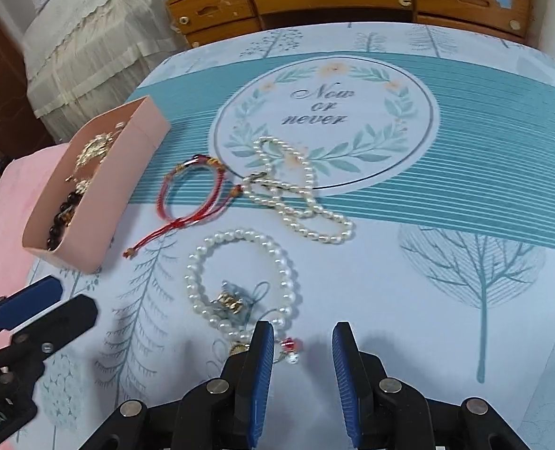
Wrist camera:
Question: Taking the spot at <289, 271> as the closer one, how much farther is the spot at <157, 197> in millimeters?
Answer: 73

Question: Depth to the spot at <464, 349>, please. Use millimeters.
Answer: 115

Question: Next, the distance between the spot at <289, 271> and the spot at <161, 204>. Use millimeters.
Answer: 125

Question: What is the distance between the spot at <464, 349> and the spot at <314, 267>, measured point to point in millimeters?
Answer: 96

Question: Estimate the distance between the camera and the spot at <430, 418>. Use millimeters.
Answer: 54

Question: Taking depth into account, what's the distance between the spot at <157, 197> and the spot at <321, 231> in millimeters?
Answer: 149

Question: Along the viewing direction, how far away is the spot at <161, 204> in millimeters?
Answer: 223

